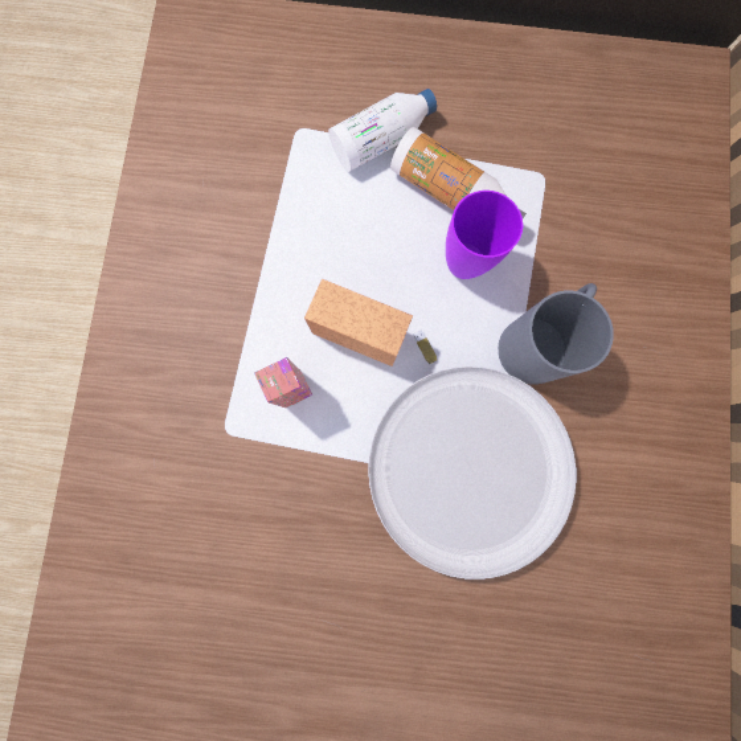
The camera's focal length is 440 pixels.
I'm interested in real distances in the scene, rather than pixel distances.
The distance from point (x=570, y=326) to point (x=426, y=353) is 18.2 centimeters.
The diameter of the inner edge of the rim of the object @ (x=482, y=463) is 25.2 centimeters.
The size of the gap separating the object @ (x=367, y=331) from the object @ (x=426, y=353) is 0.9 centimeters.
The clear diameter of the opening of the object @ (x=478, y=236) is 7.5 centimeters.
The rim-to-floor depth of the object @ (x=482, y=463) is 2.1 centimeters.
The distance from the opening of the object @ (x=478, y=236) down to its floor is 10.9 centimeters.
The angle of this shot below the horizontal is 82 deg.
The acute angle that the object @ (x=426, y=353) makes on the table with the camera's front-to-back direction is 32 deg.
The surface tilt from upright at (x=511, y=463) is 90 deg.
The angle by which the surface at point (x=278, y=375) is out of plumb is 90 deg.
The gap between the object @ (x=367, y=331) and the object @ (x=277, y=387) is 5.1 centimeters.
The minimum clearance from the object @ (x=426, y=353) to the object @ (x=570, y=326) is 8.3 centimeters.
